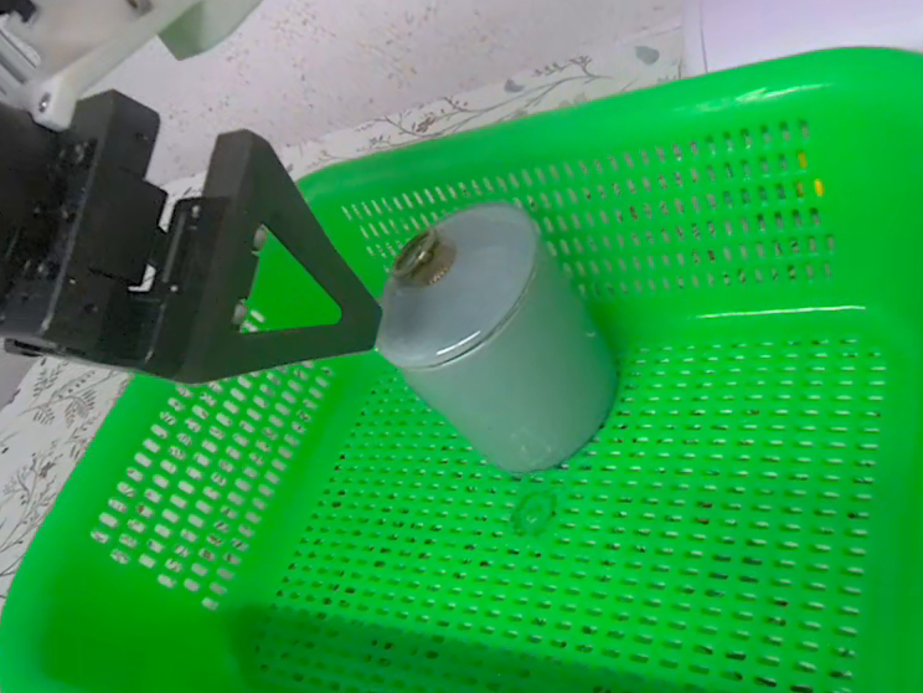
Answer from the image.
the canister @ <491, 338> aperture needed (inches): 3.0
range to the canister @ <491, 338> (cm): 31.4
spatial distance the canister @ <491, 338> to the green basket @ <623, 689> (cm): 13.0
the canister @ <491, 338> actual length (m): 0.109
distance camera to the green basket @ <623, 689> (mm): 306
